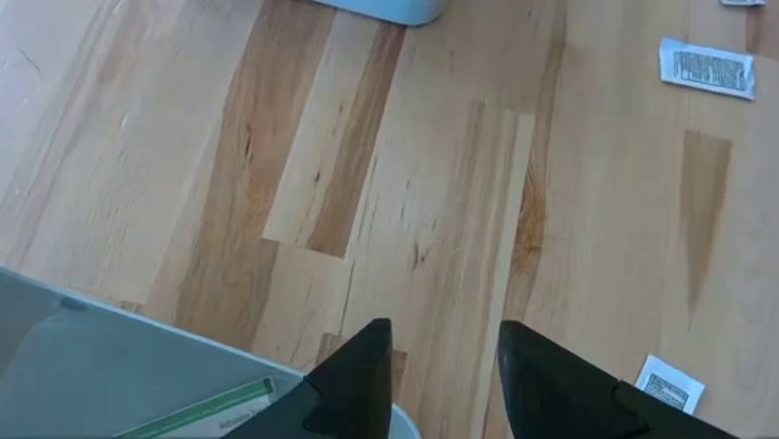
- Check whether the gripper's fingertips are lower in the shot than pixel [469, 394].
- No.
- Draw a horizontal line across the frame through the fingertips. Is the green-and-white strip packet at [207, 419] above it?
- No.
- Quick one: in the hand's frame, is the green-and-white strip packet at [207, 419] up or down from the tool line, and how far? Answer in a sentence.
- The TCP, moving up or down in the gripper's own frame to center on the green-and-white strip packet at [207, 419], needs to go 8.7 centimetres down.
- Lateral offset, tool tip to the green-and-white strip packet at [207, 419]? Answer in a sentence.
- I need to move sideways to line up with the green-and-white strip packet at [207, 419], and the move is 10.6 centimetres to the left.
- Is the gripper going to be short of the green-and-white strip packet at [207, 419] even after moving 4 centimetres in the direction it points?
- yes
